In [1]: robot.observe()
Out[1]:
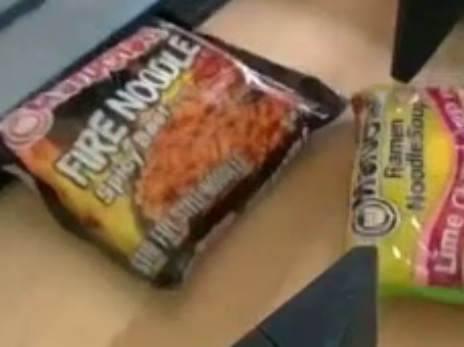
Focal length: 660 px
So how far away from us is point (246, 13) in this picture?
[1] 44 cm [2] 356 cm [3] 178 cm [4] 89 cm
1
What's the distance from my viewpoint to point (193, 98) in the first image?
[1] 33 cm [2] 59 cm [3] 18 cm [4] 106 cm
1
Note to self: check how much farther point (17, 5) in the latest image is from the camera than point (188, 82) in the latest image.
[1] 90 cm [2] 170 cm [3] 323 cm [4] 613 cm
2
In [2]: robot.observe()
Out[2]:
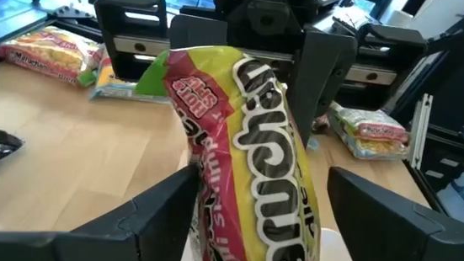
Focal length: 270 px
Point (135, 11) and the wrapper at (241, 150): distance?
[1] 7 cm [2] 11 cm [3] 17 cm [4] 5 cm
2
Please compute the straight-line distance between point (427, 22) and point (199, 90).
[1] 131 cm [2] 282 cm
2
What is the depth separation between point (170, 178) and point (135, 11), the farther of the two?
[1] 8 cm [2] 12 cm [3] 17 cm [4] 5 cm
4
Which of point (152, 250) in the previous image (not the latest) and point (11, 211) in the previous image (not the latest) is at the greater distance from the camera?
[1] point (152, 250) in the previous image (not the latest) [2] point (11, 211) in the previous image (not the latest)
2
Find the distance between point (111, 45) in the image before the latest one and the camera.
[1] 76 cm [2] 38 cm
2
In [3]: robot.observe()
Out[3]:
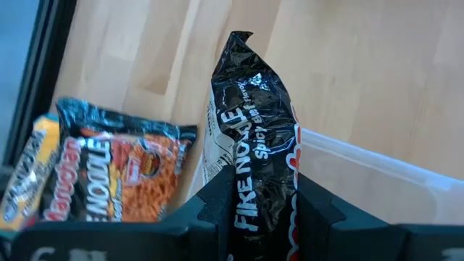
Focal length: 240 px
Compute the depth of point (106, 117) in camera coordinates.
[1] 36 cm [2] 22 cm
2
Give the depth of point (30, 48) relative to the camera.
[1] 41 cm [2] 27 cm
2
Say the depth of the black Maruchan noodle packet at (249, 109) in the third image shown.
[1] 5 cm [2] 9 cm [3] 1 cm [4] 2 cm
2
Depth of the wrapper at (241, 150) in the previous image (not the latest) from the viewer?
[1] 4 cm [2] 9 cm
2
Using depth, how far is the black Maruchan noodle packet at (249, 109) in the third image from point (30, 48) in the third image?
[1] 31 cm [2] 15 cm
1
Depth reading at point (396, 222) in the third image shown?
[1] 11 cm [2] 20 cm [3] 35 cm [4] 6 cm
2
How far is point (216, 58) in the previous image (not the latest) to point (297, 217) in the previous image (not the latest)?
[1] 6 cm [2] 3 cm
1
